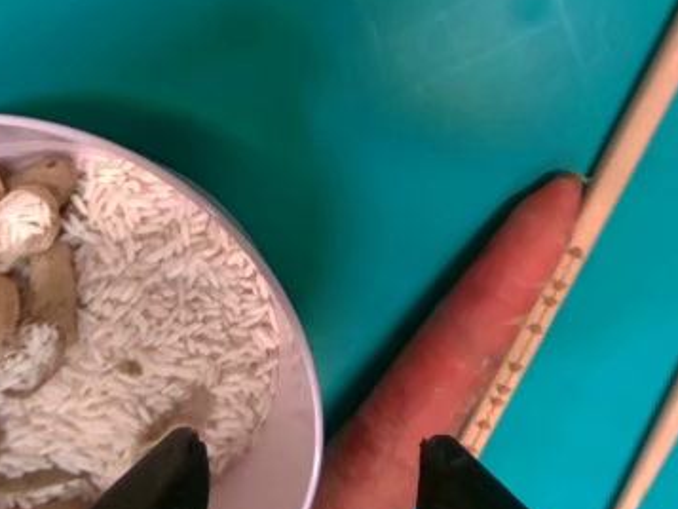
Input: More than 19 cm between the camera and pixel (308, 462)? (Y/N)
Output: N.
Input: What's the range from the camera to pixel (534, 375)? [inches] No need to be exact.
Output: 7
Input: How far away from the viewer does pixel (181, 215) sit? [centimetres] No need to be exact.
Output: 14
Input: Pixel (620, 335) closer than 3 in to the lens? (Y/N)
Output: N.
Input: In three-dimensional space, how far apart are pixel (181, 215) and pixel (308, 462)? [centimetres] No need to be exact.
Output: 6
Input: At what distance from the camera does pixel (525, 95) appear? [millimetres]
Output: 148
